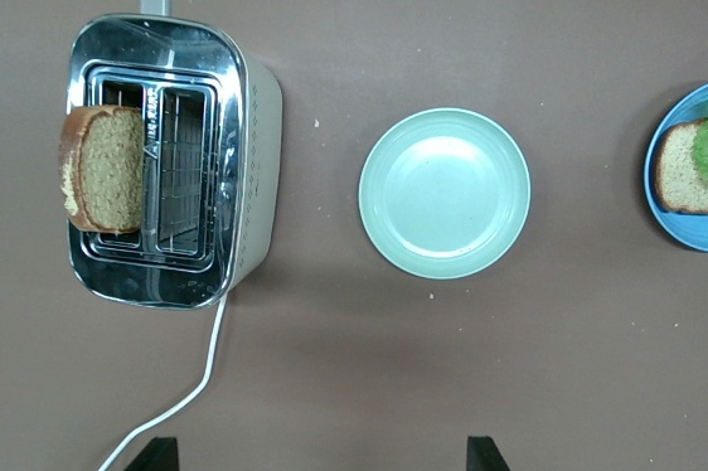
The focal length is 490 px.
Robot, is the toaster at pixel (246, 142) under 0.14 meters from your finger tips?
No.
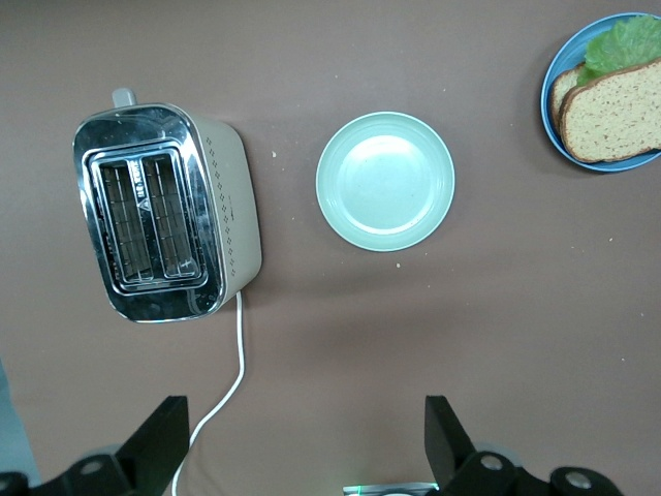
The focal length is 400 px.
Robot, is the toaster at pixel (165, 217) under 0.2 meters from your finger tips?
No.
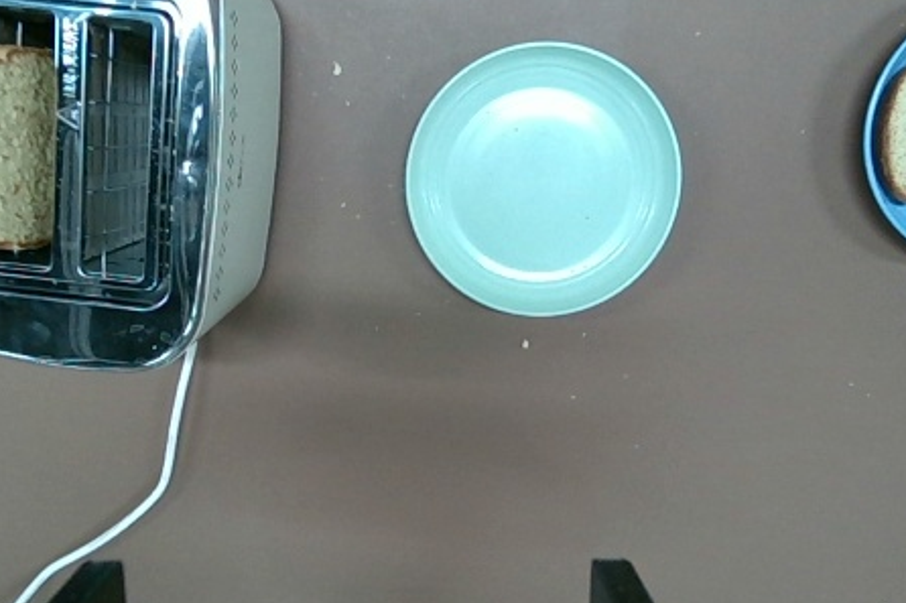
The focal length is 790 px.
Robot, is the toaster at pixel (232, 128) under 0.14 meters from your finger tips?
No.
